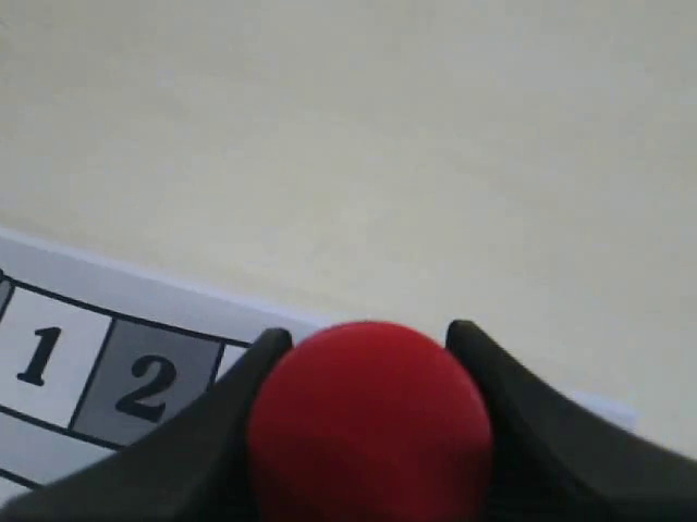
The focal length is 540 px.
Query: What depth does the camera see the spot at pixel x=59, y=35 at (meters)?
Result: Estimated at 0.265m.
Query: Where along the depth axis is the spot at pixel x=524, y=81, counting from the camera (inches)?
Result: Estimated at 9.2in.
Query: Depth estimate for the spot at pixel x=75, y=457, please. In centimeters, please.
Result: The camera is 20.0cm from the spot at pixel x=75, y=457.
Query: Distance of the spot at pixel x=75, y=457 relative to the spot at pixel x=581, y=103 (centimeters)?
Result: 24.4cm
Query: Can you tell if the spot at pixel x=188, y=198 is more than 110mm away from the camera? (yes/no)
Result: Yes.
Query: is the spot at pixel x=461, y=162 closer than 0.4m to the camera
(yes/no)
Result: Yes.
